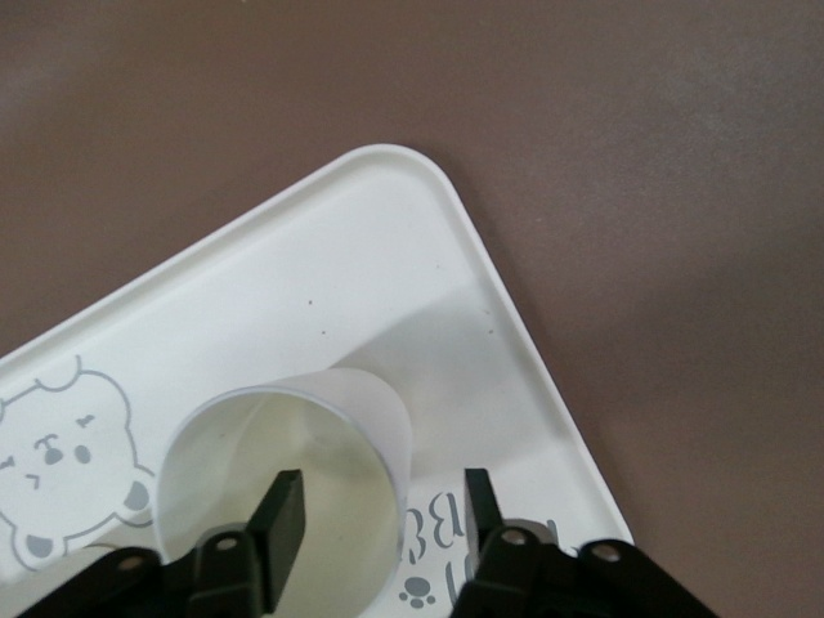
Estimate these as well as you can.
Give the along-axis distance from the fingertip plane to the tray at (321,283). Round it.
Close to 7 centimeters.
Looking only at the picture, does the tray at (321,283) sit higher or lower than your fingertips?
In the picture, the tray at (321,283) appears higher than the fingertips.
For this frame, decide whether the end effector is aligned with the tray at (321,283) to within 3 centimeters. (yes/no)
no
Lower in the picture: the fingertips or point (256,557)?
Point (256,557) is lower in the picture.
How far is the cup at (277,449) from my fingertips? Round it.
7 centimeters in a straight line.
